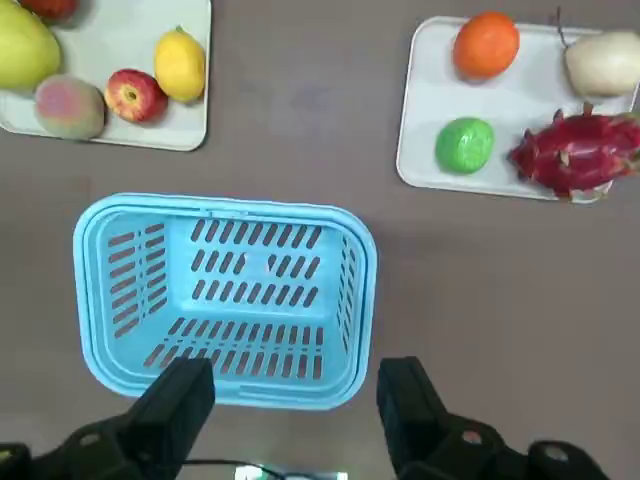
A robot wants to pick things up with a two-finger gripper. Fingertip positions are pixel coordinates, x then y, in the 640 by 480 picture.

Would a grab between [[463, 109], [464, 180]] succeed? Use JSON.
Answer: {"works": true}

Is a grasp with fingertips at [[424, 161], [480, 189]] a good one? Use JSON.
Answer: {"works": false, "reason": "slips"}

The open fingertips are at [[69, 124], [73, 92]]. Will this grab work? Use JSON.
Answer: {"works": false, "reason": "too_narrow"}

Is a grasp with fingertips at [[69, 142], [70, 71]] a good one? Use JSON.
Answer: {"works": true}

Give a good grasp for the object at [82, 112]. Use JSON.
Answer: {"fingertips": [[65, 141], [77, 73]]}

